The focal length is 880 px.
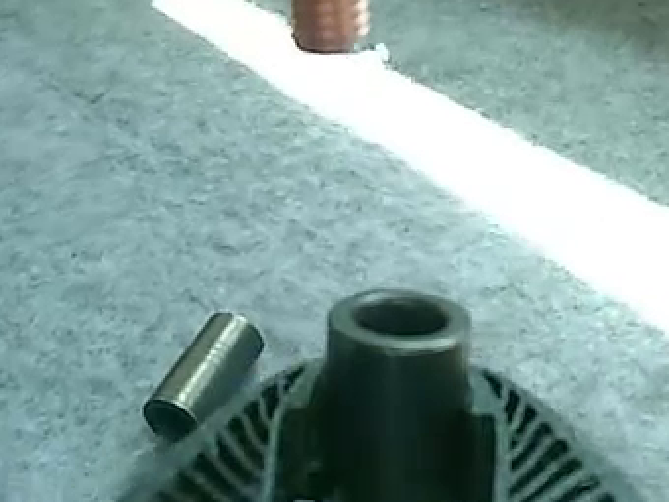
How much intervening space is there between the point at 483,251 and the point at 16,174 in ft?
0.55

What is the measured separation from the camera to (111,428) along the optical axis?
0.806ft

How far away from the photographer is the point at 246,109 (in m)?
0.36

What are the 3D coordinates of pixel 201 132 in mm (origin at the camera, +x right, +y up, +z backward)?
(-50, 45, -345)

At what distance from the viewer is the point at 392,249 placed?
0.29 m

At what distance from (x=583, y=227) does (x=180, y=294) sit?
13.5 cm

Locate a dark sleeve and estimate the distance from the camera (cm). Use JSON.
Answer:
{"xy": [390, 463], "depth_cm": 11.4}

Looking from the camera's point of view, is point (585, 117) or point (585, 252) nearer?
point (585, 252)

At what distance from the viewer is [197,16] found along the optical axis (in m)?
0.41

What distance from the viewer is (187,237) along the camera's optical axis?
0.30m

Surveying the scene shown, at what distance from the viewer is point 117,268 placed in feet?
0.96

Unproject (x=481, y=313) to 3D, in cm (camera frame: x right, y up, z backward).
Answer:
(4.5, -1.9, -27.0)

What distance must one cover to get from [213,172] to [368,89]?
0.260 feet

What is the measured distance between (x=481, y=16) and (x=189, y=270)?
7.98 inches

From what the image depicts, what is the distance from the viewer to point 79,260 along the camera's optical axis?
294 mm

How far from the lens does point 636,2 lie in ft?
1.37

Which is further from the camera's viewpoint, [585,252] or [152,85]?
[152,85]

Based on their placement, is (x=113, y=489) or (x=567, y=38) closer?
(x=113, y=489)
